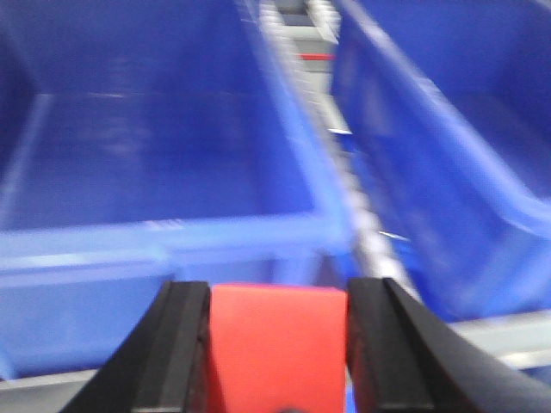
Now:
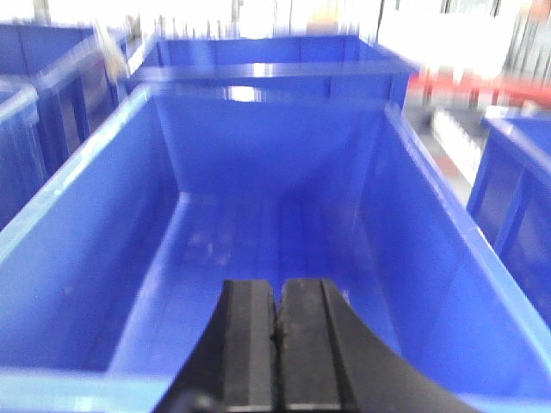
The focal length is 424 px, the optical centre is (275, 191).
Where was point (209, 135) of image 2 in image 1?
[57, 26]
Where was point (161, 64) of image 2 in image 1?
out of view
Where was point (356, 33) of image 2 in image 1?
out of view
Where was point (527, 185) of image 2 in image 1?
[362, 58]
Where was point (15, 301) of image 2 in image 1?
out of view
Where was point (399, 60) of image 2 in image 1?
out of view
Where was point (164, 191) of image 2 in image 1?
[20, 91]
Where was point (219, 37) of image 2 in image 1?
out of view
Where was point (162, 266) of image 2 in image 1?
[25, 166]
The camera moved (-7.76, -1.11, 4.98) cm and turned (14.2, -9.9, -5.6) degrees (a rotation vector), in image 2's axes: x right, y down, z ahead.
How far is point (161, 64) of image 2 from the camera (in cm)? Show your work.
In image 1: out of view, so can't triangulate
Estimated depth: about 98.7 cm
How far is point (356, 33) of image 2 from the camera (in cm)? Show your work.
In image 1: out of view, so can't triangulate
Estimated depth: about 102.3 cm
